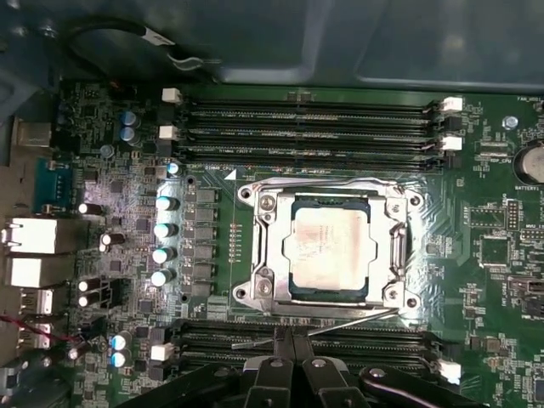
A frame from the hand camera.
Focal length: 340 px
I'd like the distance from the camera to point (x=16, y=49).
13.5 cm
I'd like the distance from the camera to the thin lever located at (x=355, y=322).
18.6 cm
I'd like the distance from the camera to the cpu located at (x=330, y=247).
18.2 cm
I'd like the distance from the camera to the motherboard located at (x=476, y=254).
18.8 cm
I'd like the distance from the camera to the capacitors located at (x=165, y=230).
18.5 cm
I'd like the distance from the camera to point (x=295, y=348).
13.0 cm
